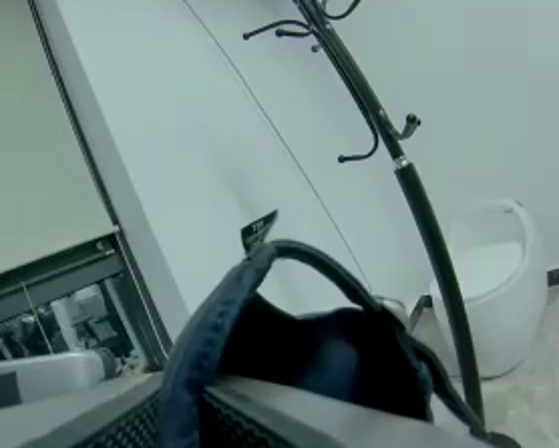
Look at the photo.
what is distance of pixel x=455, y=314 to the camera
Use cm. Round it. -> Maybe 77 cm.
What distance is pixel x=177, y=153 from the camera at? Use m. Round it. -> 1.00 m, roughly.
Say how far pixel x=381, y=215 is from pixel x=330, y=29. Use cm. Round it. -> About 144 cm, straight-line.
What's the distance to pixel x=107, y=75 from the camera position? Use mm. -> Close to 873 mm.
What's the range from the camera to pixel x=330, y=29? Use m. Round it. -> Pixel x=330, y=29 sits about 0.72 m away.
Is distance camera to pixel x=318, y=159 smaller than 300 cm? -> yep
